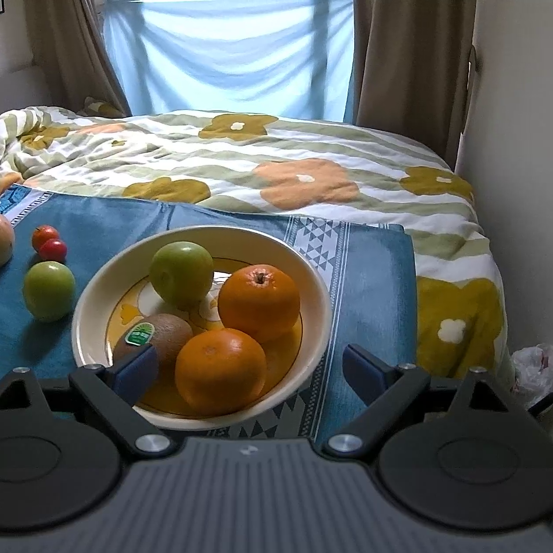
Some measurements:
Prompt: From this view, does the green apple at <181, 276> appear narrower than 39 millimeters?
A: No B: Yes
Response: A

Prompt: Which horizontal direction does the red tomato at <44, 233> take toward the green apple in this image, right or left?
A: right B: left
Response: A

Prompt: Tell me whether the red tomato at <44, 233> is left or right of the teal cloth at <366, 265> in the image.
A: right B: left
Response: B

Prompt: Tell me: is the kiwi closer to or farther from the camera than the teal cloth at <366, 265>?
A: closer B: farther
Response: A

Prompt: Toward the kiwi: must the red tomato at <44, 233> shift left or right in the frame?
A: right B: left
Response: A

Prompt: In the image, is the kiwi up or down from the red tomato at <44, 233>?
A: down B: up
Response: A

